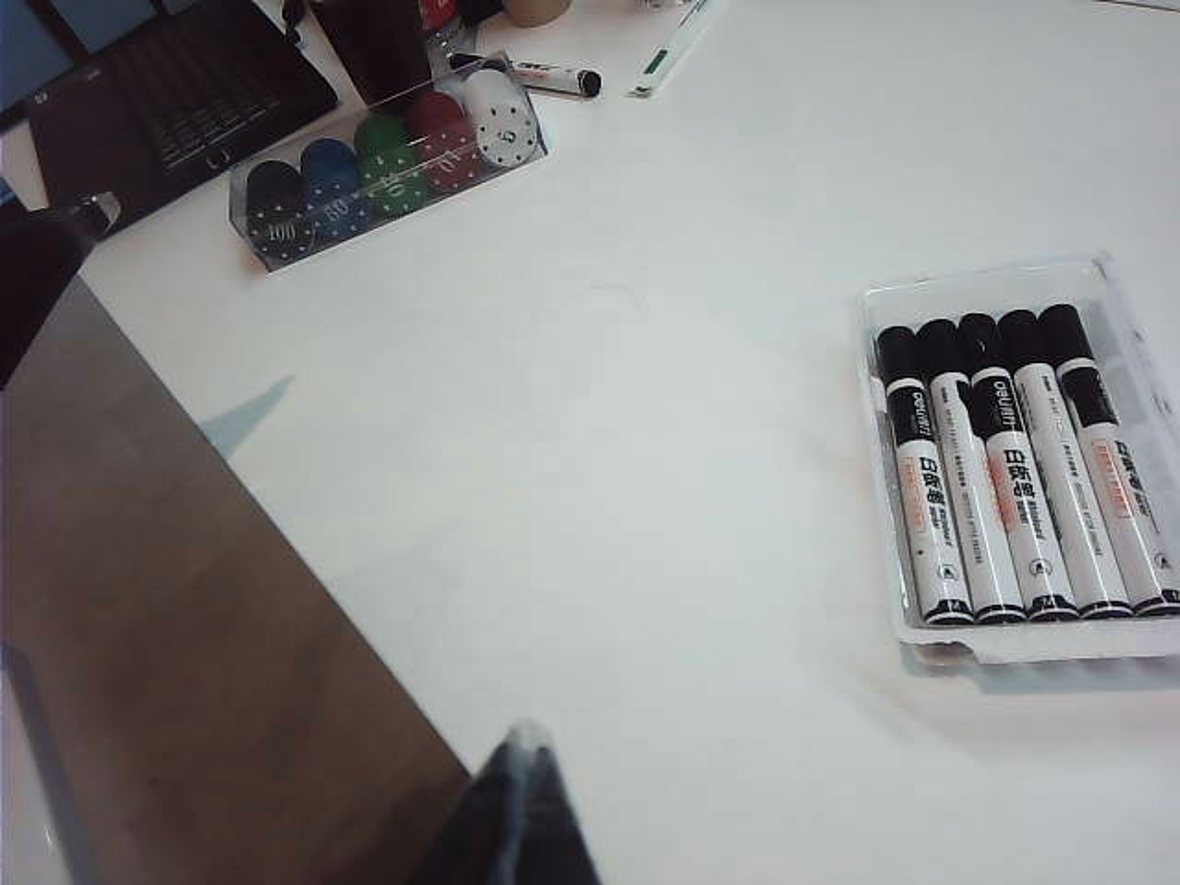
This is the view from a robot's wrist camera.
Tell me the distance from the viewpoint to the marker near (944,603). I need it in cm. 27.8 cm.
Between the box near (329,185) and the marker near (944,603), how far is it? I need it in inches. 17.3 in
